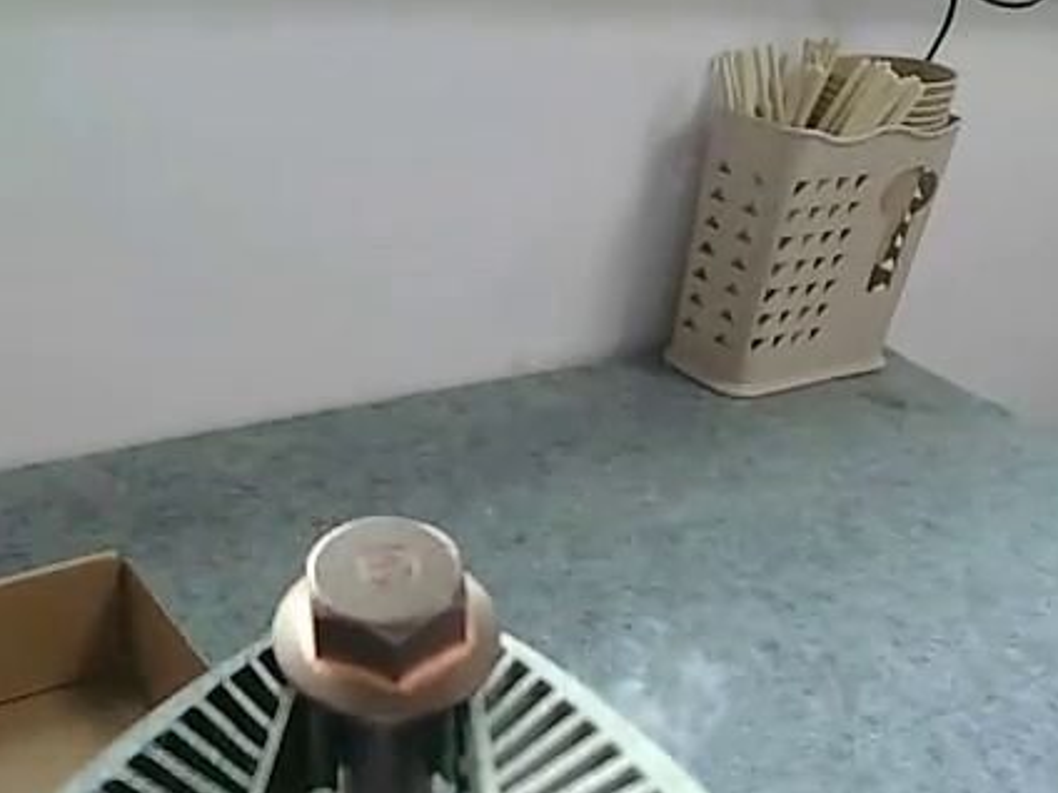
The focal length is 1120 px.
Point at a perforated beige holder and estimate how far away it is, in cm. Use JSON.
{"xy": [809, 215], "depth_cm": 64.6}
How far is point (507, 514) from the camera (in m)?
0.54
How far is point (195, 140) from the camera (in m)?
0.49
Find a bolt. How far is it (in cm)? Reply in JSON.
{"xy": [383, 577], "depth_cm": 11.2}
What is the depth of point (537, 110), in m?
0.59
